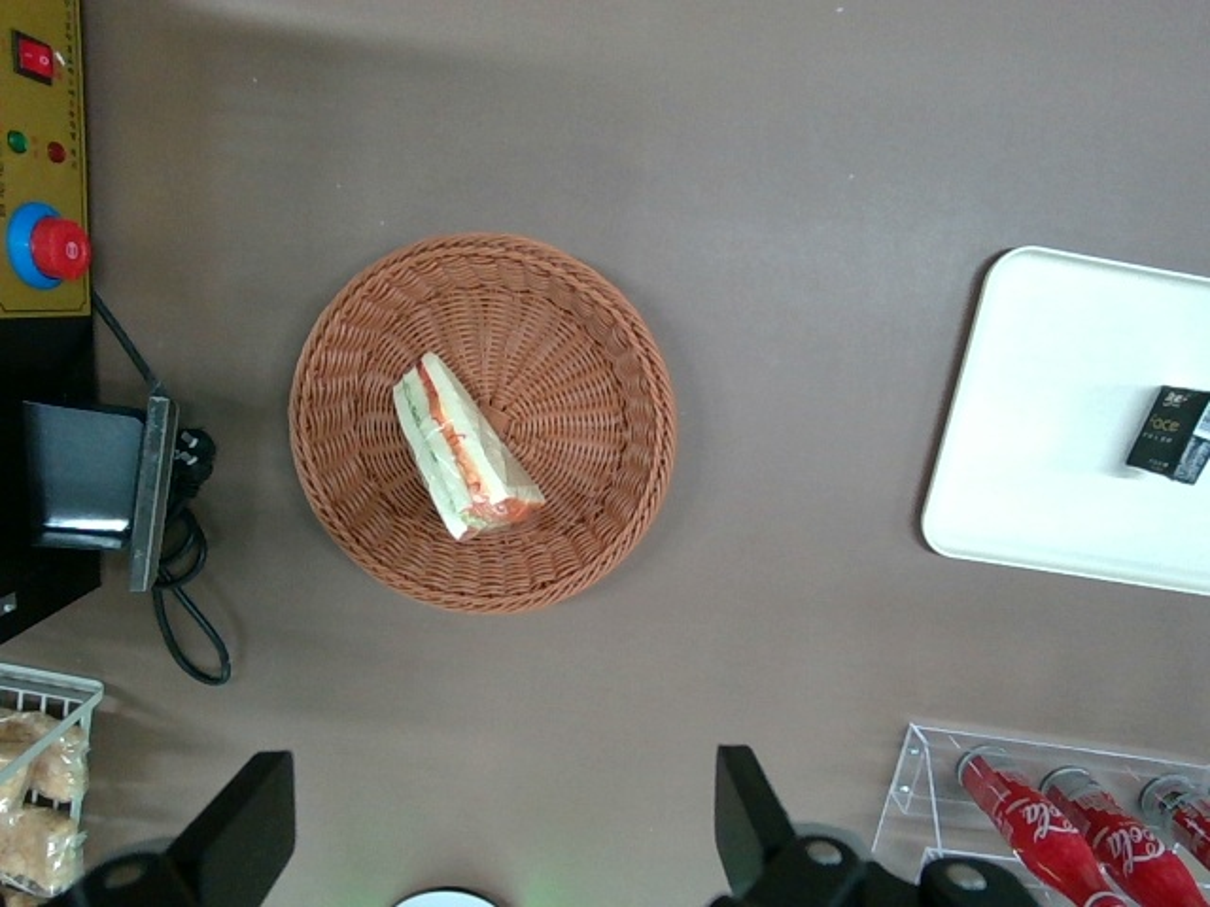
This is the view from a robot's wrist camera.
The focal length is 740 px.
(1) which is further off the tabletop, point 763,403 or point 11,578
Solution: Point 11,578.
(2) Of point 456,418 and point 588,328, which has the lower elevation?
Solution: Point 588,328.
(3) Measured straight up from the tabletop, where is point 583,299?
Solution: 2.8 centimetres.
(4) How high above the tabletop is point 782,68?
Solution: 0.0 centimetres.
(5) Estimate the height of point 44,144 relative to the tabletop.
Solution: 6.0 centimetres.
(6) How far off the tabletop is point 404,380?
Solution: 2.1 centimetres.
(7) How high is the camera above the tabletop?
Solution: 61.1 centimetres.
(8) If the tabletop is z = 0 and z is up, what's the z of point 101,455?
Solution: 8.6 centimetres.
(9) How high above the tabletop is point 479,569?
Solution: 3.0 centimetres.
